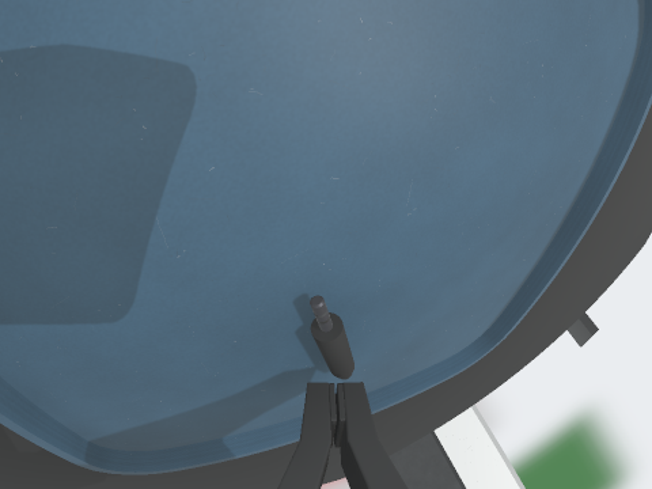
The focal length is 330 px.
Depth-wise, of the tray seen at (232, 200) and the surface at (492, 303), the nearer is the tray seen at (232, 200).
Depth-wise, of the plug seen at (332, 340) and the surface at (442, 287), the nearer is the plug seen at (332, 340).
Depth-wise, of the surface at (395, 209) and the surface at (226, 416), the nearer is the surface at (395, 209).
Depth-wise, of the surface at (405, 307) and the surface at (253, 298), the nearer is the surface at (253, 298).
